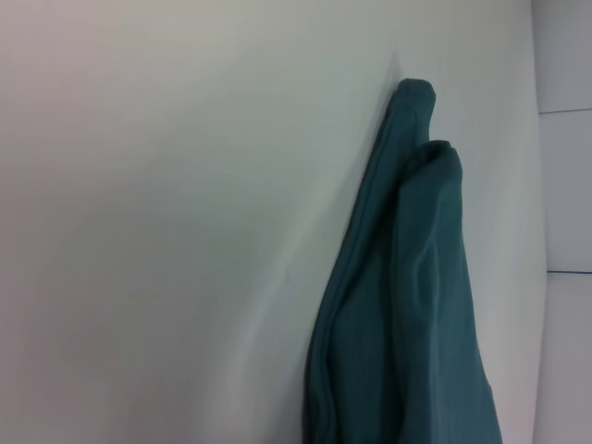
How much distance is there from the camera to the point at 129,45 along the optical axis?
0.119m

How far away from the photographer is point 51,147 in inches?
4.05

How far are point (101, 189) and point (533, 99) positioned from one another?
33.97 inches

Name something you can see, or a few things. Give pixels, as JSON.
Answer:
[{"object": "shirt", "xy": [407, 314]}]

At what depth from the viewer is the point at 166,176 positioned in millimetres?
130

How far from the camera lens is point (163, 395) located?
0.131 meters

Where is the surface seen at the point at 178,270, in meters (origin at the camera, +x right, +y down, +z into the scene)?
(-0.026, 0.011, 0.135)

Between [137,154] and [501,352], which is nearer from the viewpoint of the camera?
[137,154]

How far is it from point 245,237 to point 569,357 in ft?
3.346

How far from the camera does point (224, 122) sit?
0.149m

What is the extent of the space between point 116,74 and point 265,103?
0.197 feet

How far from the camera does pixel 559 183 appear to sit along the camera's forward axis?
1011mm

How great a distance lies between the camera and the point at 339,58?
21.6cm

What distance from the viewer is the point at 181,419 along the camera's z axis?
137 mm

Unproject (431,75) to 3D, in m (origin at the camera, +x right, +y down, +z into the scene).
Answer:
(0.084, -0.090, 0.338)

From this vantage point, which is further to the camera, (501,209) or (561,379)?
(561,379)

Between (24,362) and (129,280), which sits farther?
(129,280)
